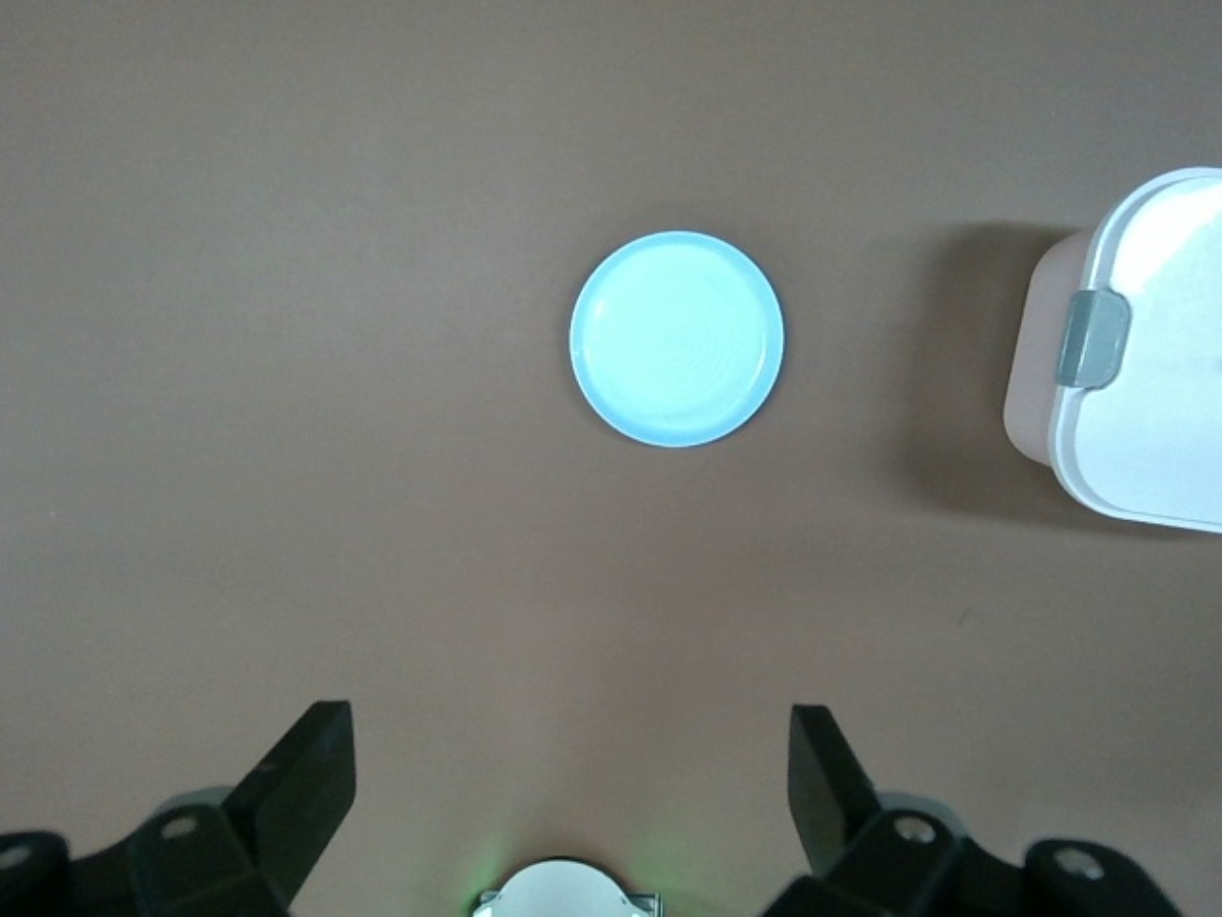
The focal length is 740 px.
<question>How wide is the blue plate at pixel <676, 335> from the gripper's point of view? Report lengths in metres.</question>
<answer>Roughly 0.183 metres.</answer>
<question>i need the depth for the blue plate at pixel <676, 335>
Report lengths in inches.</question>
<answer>Around 25.8 inches.</answer>
